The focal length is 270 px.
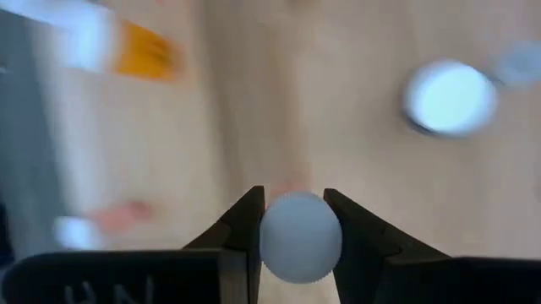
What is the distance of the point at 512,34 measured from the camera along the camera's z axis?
0.27 m

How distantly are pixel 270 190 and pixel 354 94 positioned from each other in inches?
6.48

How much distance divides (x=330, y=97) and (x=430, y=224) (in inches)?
7.34

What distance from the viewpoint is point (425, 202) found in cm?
31.0

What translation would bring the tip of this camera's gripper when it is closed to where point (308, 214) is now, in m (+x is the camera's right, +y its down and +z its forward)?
(0.001, 0.000, -0.021)

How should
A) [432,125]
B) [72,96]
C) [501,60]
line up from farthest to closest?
[72,96] → [501,60] → [432,125]

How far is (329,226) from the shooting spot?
8.8 cm

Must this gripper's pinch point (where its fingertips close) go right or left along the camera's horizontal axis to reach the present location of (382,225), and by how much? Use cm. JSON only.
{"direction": "right", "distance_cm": 1.9}

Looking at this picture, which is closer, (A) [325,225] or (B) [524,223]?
(A) [325,225]

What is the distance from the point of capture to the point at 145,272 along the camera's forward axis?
35 millimetres

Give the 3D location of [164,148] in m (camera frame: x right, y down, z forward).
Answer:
(-0.118, -0.008, 0.298)

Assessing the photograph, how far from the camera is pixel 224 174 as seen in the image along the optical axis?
39.8 centimetres

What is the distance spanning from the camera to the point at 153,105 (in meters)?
0.30

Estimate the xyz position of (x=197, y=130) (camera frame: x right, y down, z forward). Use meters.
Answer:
(-0.088, -0.029, 0.318)

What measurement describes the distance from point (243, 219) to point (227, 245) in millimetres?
14

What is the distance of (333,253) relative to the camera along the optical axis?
0.283 feet

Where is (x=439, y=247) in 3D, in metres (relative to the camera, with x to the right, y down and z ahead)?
(0.191, 0.105, 0.309)

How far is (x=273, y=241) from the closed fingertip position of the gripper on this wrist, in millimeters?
26

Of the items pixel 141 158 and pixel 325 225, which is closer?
pixel 325 225

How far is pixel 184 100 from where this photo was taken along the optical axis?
12.49 inches

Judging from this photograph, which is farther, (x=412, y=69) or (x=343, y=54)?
(x=343, y=54)

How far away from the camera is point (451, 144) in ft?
0.97

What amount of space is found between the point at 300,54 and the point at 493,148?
235 millimetres

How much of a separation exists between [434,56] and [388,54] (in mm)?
47

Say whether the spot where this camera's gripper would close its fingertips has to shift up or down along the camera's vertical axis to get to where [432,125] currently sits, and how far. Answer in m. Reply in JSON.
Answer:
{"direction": "up", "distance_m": 0.041}

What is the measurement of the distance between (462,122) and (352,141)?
14.3cm

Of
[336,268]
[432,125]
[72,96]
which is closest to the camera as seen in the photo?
[336,268]
